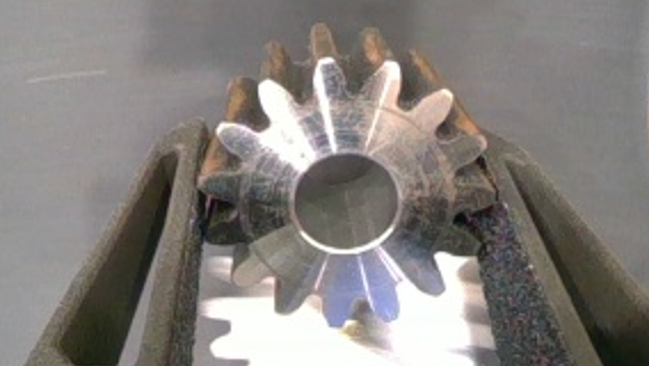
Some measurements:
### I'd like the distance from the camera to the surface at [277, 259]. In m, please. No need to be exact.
0.11 metres

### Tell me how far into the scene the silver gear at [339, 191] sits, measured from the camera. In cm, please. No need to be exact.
11 centimetres

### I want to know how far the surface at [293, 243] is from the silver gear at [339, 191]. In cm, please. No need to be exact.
1 centimetre

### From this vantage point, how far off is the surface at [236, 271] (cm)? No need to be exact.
11 centimetres

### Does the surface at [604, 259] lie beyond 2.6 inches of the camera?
yes

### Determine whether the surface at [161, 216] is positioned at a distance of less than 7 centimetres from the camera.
no

